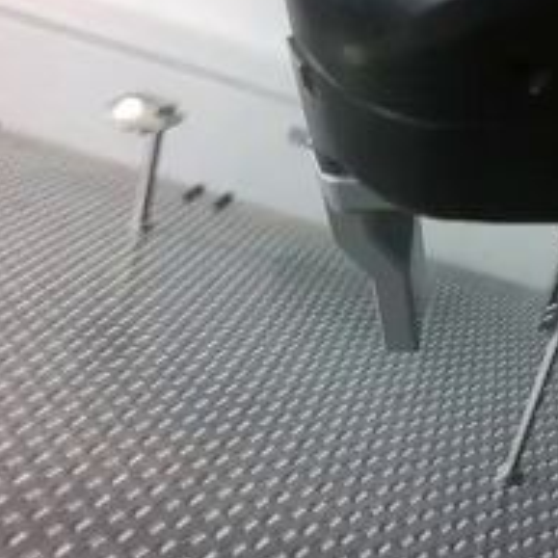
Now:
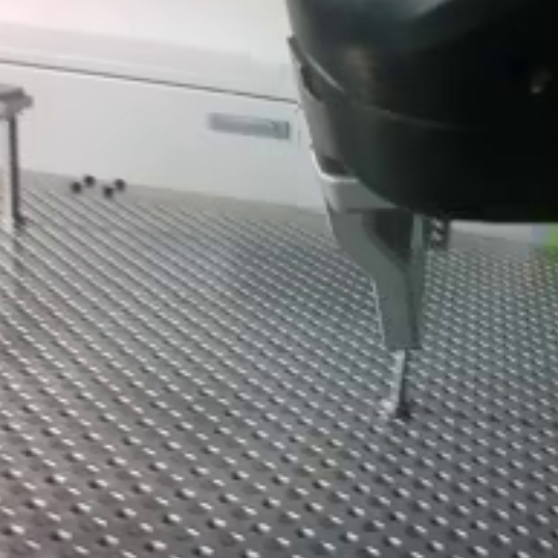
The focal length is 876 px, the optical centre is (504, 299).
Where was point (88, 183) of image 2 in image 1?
[197, 192]
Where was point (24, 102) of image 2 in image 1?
[173, 120]
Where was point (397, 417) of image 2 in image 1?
[511, 486]
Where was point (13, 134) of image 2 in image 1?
[157, 147]
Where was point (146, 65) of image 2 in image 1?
[232, 69]
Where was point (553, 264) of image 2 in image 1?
out of view
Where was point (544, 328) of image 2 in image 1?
out of view
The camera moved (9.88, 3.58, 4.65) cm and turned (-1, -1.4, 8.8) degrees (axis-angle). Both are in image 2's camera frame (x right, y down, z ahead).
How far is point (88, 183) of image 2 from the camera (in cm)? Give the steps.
In image 1: (197, 192)
Lens distortion: small
With the camera's turn undone = (197, 192) rotated by (1, 1.4, -8.8) degrees = (206, 224)
Parallax in x = 206 - 88 = 118 px
Pixels from centre = 206 - 504 = -298 px
Depth = (focal length * move right - pixels from centre * move ahead) / parallax = (876 * 9.88 - (-298) * 4.65) / 118 = (8654.88 - (-1385.7)) / 118 = 10040.58 / 118 = 85.1 cm
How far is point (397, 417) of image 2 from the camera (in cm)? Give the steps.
In image 1: (511, 486)
Lens distortion: small
With the camera's turn undone = (511, 486) rotated by (1, 1.4, -8.8) degrees = (560, 465)
Parallax in x = 560 - 397 = 163 px
Pixels from centre = 560 - 504 = 56 px
Depth = (focal length * move right - pixels from centre * move ahead) / parallax = (876 * 9.88 - 56 * 4.65) / 163 = (8654.88 - 260.4) / 163 = 8394.48 / 163 = 51.5 cm
